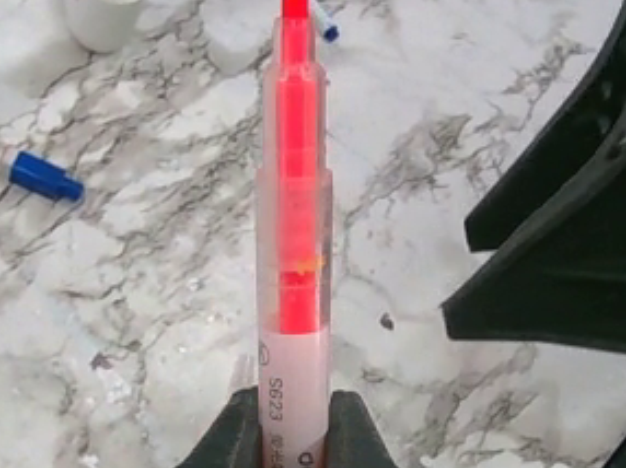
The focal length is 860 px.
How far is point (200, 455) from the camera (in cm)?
11.1
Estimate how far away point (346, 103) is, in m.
0.515
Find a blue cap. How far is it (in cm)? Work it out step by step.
Location: (38, 176)
Endpoints: (14, 164), (79, 197)
Size in the image = √((79 - 14)² + (197 - 164)²) = 73 px
Real size ≈ 3.2 cm
Distance = focal length × real size / size in the image = 860 × 3.2 / 73 = 37.7 cm
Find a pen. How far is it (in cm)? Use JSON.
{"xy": [292, 180], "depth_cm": 10.9}
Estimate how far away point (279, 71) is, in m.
0.106
